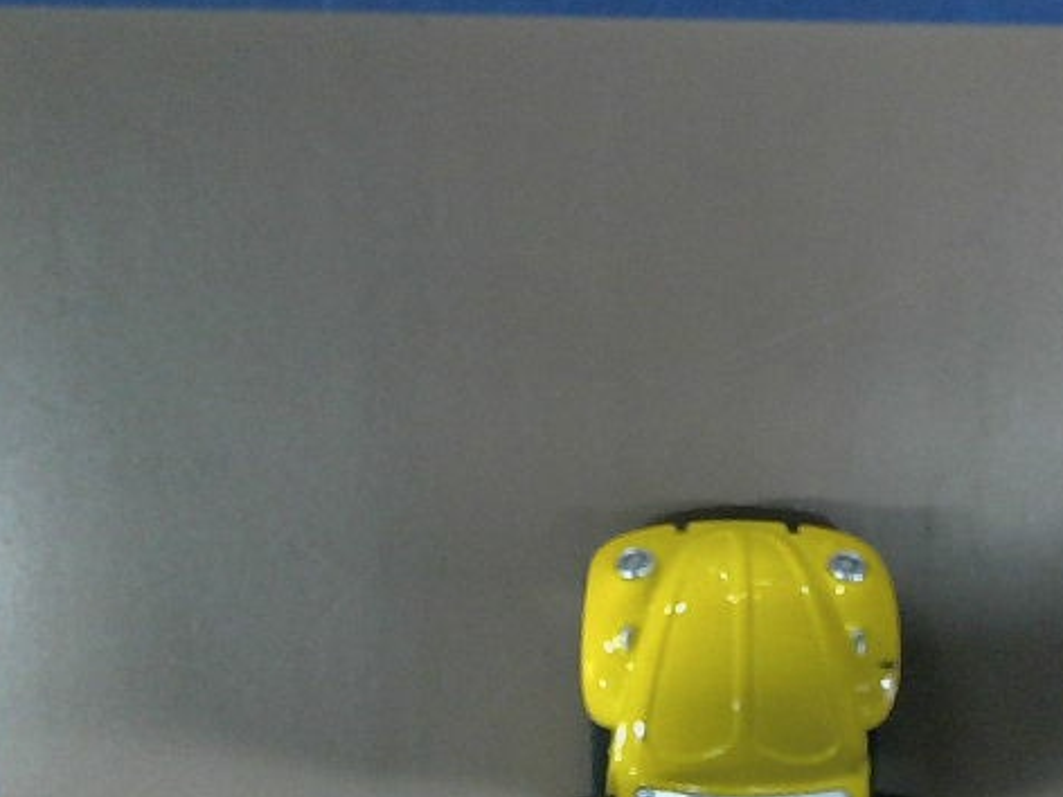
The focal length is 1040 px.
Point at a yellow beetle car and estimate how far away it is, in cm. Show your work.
Location: (742, 636)
Opposite edges: (606, 764), (868, 764)
Apparent size = 868 - 606 = 262 px
True size ~ 3.7 cm
Distance = focal length * true size / apparent size = 1040 * 3.7 / 262 = 14.7 cm
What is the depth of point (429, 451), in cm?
17.3
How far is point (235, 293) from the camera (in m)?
0.169
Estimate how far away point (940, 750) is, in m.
0.183
